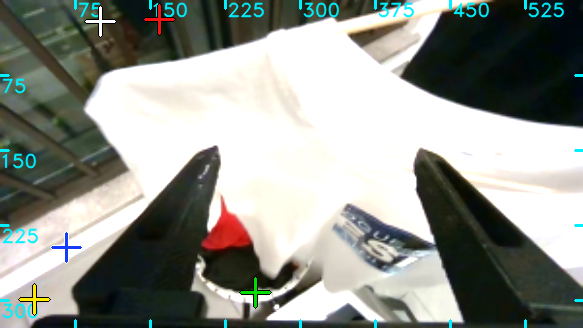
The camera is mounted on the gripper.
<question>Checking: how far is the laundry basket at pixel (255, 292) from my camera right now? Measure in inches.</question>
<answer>Depth: 32.7 inches.</answer>
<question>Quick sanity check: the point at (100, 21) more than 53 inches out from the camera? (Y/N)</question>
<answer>N.</answer>
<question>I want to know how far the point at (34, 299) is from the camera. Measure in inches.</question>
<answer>I'd say 40.1 inches.</answer>
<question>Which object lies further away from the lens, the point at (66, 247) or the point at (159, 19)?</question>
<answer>Probably the point at (66, 247).</answer>
